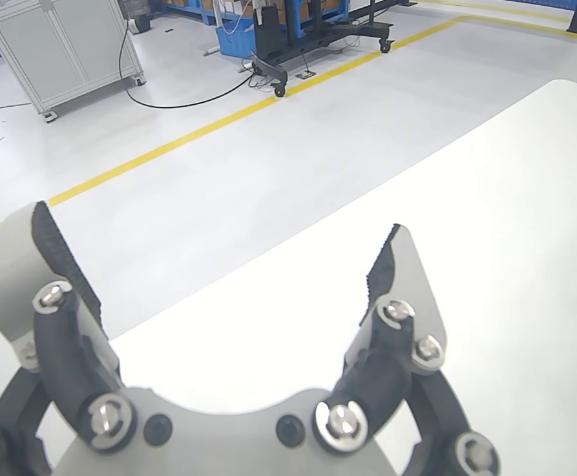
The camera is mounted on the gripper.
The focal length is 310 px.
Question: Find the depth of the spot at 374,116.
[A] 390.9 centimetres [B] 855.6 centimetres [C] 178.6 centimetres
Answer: [C]

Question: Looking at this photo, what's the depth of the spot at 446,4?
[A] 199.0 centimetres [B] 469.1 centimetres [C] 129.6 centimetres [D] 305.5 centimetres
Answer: [D]

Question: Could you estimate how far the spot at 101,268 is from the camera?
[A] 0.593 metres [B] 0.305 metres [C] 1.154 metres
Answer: [C]

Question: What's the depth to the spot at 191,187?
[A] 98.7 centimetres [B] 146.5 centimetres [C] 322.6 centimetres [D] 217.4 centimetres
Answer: [B]

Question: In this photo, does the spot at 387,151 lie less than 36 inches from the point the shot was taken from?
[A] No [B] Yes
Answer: [A]

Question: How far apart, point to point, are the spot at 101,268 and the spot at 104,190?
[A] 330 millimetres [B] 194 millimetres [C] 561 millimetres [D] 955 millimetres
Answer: [C]

